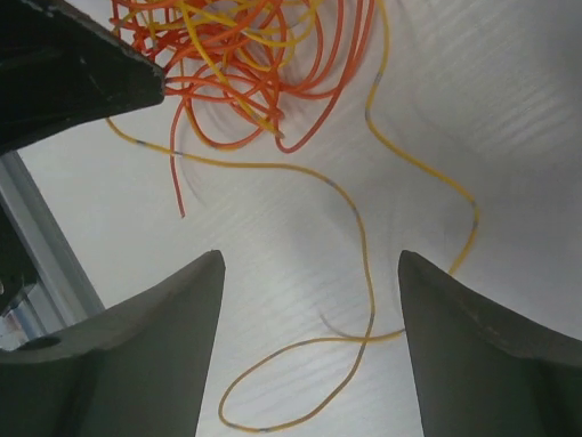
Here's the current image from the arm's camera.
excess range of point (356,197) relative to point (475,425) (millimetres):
98
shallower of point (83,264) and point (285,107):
point (285,107)
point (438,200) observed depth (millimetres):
163
